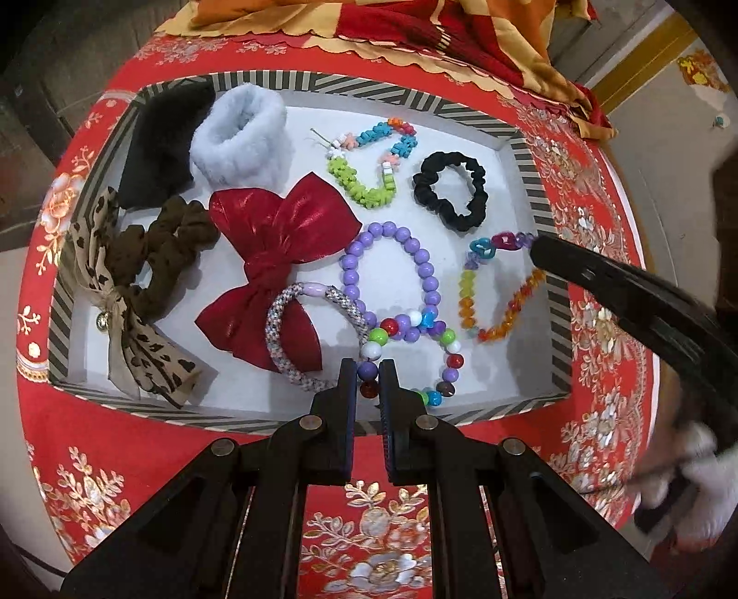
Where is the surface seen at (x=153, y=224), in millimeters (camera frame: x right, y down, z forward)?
(-122, -44, 127)

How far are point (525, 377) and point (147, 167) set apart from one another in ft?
0.959

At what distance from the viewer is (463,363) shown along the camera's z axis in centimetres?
17.2

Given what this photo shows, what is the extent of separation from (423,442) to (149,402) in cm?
14.0

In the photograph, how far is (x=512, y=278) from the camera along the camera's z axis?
196 millimetres

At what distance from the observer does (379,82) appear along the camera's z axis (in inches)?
6.47

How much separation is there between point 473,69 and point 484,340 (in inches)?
13.84

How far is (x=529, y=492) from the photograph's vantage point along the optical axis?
4.8 cm

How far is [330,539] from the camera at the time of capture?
0.132 m

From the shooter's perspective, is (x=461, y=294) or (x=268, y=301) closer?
(x=268, y=301)

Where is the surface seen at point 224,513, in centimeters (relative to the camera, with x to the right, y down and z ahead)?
(-3.2, 4.9, 4.6)

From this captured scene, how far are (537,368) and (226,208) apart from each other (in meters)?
0.226

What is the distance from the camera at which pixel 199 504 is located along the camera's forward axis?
0.147 feet

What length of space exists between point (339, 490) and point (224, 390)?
8.8 cm

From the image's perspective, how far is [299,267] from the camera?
16.0cm

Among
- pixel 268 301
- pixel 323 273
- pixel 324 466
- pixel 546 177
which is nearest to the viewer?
pixel 324 466

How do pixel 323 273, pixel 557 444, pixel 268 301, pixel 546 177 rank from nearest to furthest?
1. pixel 268 301
2. pixel 323 273
3. pixel 557 444
4. pixel 546 177

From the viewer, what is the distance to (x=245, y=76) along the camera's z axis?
14.7 cm

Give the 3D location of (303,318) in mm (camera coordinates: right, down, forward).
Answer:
(-31, 9, 141)

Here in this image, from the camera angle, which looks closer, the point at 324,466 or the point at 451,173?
the point at 324,466

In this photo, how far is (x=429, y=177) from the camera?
183 millimetres

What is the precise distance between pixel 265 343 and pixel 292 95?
0.604ft

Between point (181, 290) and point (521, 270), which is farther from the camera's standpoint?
point (521, 270)
